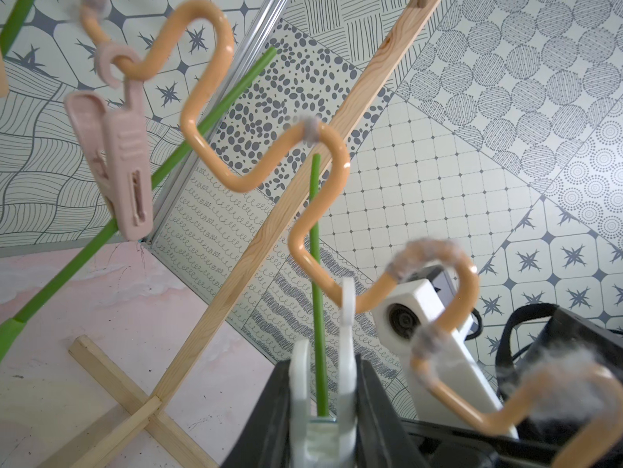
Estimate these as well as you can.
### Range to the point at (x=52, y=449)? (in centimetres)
28.8 cm

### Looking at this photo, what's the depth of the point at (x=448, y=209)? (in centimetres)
54.4 cm

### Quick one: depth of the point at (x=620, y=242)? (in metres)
0.482 m

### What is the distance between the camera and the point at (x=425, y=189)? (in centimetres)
55.2 cm

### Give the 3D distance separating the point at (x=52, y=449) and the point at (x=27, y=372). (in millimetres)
95 mm

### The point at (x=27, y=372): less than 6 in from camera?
no

